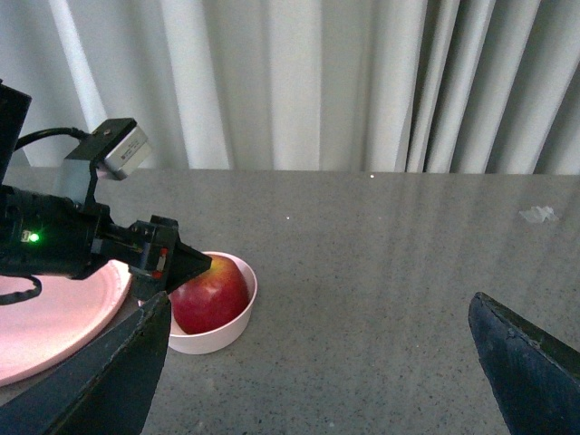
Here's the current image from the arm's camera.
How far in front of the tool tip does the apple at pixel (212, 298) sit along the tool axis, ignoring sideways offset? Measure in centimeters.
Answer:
18.6 cm
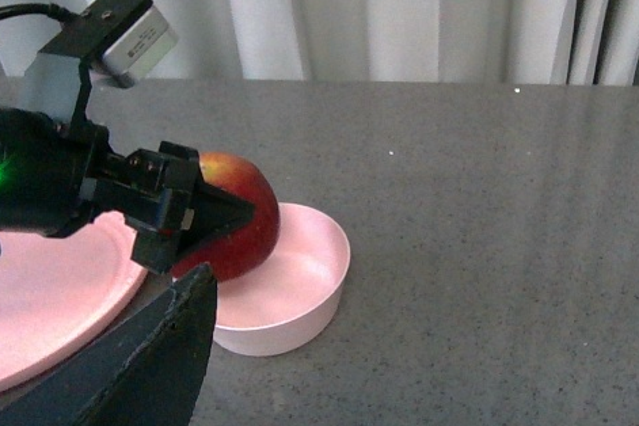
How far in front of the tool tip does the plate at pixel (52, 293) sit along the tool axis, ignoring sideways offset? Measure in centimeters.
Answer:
22.4 cm
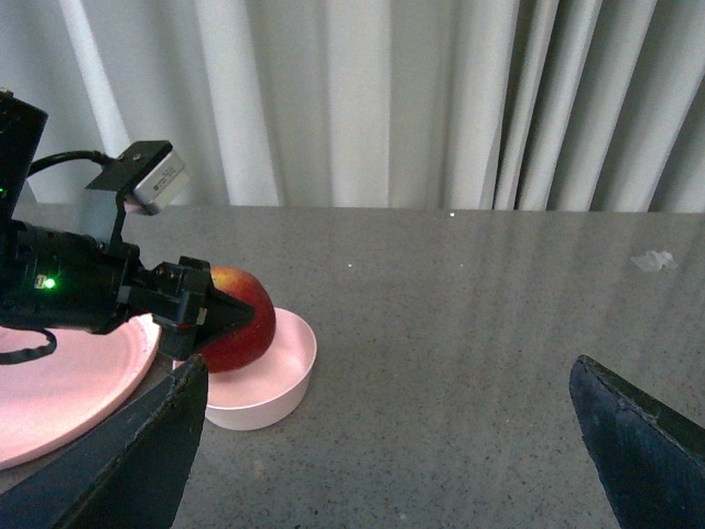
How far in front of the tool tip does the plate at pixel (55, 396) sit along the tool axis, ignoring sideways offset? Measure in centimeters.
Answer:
20.5 cm
